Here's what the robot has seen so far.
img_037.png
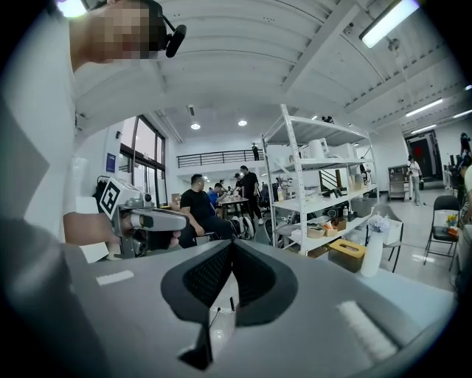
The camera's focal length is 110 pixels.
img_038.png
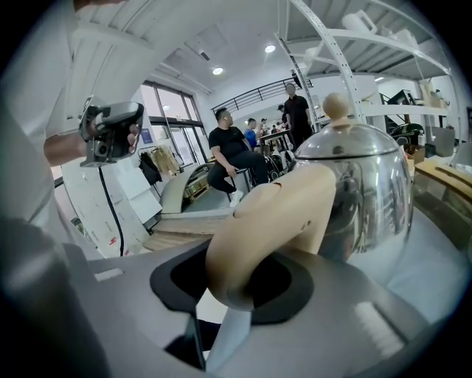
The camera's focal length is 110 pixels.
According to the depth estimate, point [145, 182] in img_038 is 1.96 m from the camera.
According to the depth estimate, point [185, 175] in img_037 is 6.79 m from the camera.
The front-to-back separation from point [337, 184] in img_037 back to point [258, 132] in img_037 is 3.41 m.
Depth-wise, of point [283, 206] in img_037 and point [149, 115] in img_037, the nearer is point [283, 206] in img_037.
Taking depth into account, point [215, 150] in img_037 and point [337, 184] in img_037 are 6.94 m apart.
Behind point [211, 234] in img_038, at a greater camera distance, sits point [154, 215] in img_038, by 0.72 m.
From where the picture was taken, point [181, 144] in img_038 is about 4.25 m away.
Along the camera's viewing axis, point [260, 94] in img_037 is 1.45 m out.
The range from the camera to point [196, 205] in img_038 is 1.97 m.
